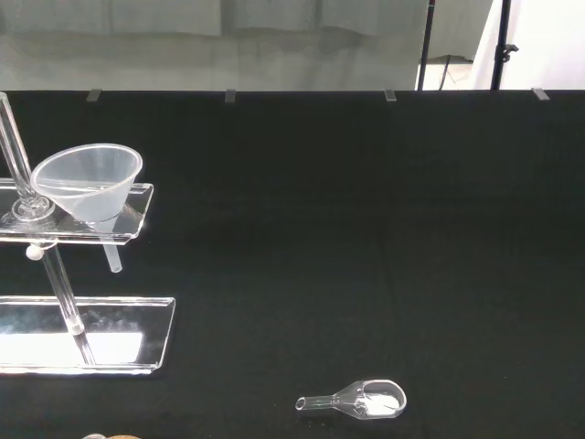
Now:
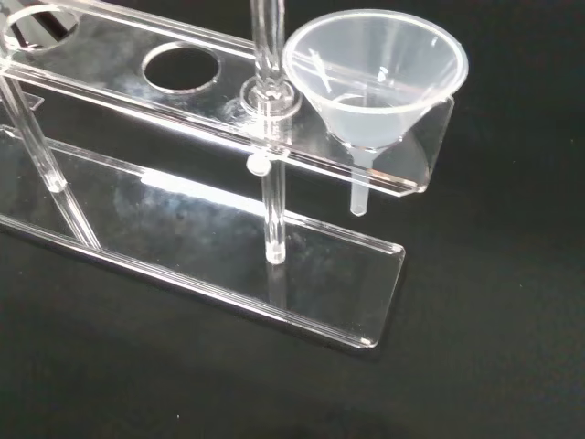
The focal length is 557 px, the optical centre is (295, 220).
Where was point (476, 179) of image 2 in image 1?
[219, 243]
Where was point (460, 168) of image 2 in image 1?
[207, 238]
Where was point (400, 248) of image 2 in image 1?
[172, 299]
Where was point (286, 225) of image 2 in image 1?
[81, 306]
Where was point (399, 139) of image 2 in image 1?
[121, 211]
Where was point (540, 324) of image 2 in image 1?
[271, 320]
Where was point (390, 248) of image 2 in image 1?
[165, 301]
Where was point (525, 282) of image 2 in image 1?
[258, 297]
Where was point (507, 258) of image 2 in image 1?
[245, 286]
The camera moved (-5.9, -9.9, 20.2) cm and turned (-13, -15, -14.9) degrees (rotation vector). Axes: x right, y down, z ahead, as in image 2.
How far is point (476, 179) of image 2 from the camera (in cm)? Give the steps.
In image 1: (219, 243)
Lens distortion: small
Corrected for the turn = (219, 243) rotated by (13, 15, 14.9) degrees = (378, 115)
Parallax in x = 378 - 476 = -98 px
Pixels from centre = 378 - 295 = 83 px
Depth = (focal length * move right - pixels from centre * move ahead) / parallax = (557 * (-5.9) - 83 * 20.2) / (-98) = (-3286.3 - 1676.6) / (-98) = -4962.9 / (-98) = 50.6 cm
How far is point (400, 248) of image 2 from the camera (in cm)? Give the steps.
In image 1: (172, 299)
Lens distortion: small
Corrected for the turn = (172, 299) rotated by (13, 15, 14.9) degrees = (319, 158)
Parallax in y = 158 - 248 = -90 px
Pixels from centre = 158 - 220 = -62 px
Depth = (focal length * move down - pixels from centre * move ahead) / parallax = (557 * (-9.9) - (-62) * 20.2) / (-90) = (-5514.3 - (-1252.4)) / (-90) = -4261.9 / (-90) = 47.4 cm
